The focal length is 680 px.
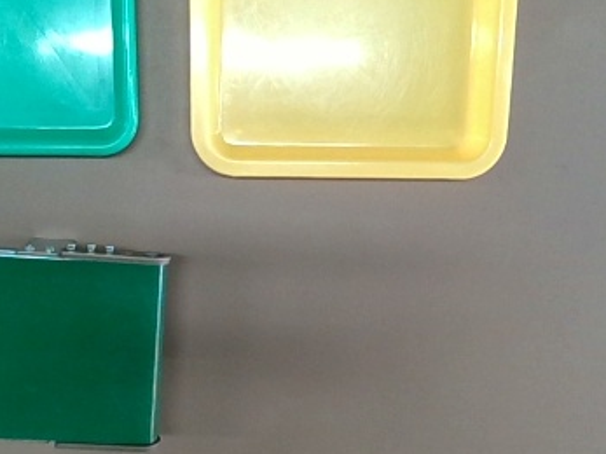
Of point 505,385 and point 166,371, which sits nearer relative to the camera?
point 166,371

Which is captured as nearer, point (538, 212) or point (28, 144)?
point (28, 144)

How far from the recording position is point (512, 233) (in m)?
0.62

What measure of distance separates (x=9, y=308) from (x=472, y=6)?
44.9cm

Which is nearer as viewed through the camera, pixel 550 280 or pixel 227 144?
pixel 227 144

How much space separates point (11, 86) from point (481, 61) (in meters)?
0.39

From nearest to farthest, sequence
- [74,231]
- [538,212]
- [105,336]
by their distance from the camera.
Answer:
[105,336], [74,231], [538,212]

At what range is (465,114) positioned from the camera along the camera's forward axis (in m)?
0.59

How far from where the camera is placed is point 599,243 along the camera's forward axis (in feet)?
2.06

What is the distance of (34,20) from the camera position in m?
0.54

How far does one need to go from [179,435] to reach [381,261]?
0.24m

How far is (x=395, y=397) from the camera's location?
0.63 m

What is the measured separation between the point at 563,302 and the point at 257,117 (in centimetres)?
32.9

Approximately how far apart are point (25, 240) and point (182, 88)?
18.5 centimetres

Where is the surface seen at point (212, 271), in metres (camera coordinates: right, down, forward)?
(-0.080, 0.039, 0.587)

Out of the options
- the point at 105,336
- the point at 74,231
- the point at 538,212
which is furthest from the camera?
the point at 538,212

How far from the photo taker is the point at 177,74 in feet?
1.84

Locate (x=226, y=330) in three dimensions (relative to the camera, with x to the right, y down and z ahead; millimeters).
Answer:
(-69, 92, 596)

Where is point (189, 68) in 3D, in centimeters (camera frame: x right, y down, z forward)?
(-9.4, -13.0, 56.1)

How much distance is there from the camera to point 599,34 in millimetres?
599

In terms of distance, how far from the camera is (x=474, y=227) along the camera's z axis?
611 millimetres

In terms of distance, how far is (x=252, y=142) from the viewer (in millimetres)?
577

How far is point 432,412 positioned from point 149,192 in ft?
1.08
